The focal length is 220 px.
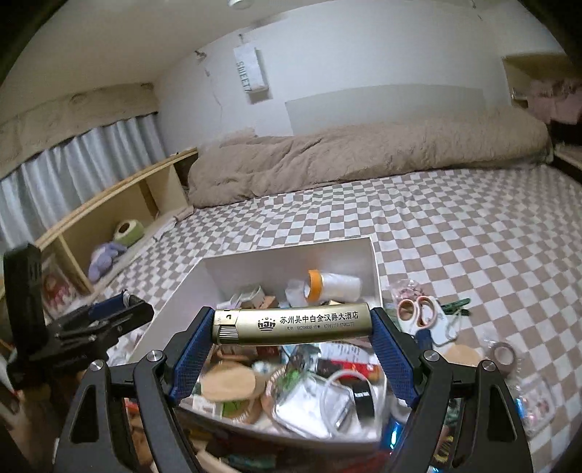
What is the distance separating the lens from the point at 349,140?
870mm

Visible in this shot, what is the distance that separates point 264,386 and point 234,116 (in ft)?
4.31

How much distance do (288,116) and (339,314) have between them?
1.21 meters

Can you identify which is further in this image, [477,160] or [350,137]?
[350,137]

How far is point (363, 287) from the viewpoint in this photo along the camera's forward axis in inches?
13.51

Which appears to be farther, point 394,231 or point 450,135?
point 450,135

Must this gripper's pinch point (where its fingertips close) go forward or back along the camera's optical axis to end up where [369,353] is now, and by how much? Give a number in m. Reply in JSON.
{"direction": "forward", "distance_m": 0.134}

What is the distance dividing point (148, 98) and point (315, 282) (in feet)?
5.29

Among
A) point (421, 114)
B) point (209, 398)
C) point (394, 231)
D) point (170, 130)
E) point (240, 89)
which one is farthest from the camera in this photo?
point (170, 130)

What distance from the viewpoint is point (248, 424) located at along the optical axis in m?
0.21

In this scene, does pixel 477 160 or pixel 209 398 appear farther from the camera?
pixel 477 160

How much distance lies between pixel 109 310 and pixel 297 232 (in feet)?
1.66

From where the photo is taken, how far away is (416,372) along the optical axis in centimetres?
6.2

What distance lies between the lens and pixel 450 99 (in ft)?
2.52

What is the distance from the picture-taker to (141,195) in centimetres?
103.9

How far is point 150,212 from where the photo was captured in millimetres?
1109

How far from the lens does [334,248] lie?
1.081 feet

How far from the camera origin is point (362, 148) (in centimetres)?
82.6

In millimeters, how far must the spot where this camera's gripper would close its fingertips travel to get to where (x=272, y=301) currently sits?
259

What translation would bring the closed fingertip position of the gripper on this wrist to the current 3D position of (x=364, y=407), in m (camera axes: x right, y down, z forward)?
(0.073, 0.128, 0.055)

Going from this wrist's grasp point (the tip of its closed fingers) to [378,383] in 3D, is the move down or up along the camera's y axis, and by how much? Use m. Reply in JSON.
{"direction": "down", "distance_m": 0.127}

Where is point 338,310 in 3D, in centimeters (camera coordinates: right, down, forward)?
(2.2, 3.0, 10.8)

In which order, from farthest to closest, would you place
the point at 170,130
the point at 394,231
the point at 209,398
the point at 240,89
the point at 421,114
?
the point at 170,130 → the point at 240,89 → the point at 421,114 → the point at 394,231 → the point at 209,398

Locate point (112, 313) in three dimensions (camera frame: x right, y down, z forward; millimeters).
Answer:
(-209, 73, 189)

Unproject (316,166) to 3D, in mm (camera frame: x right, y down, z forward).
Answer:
(98, -353, 898)

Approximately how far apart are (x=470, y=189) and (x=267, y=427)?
828 mm

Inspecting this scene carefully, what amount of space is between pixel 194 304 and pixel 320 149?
0.82 meters
